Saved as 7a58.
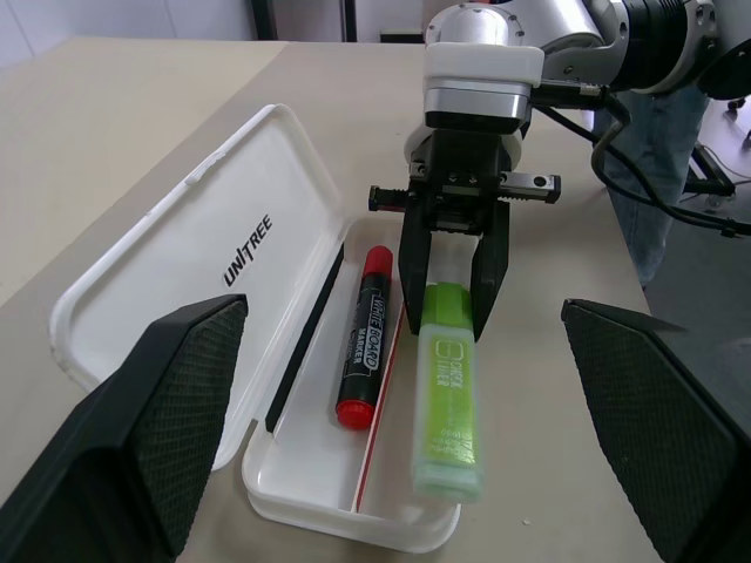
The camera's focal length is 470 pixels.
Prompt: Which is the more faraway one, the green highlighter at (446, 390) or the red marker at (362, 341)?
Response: The red marker.

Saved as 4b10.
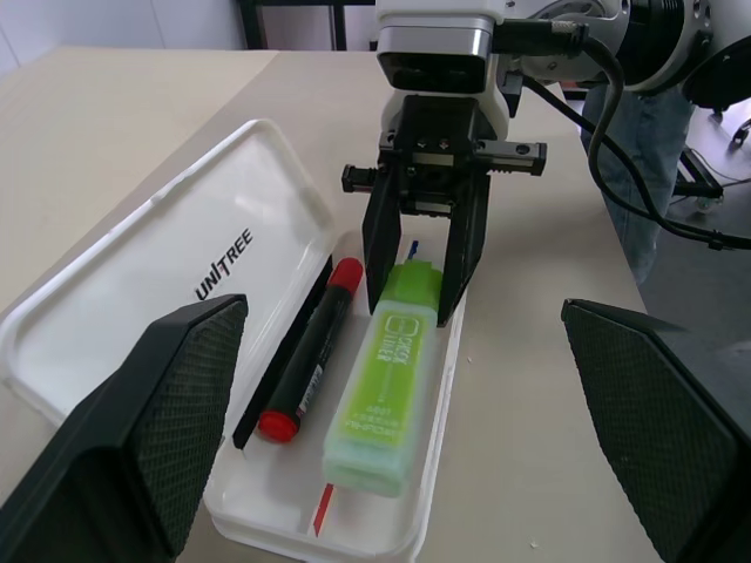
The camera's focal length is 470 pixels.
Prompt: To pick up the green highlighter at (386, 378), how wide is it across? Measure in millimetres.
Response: About 29 millimetres.

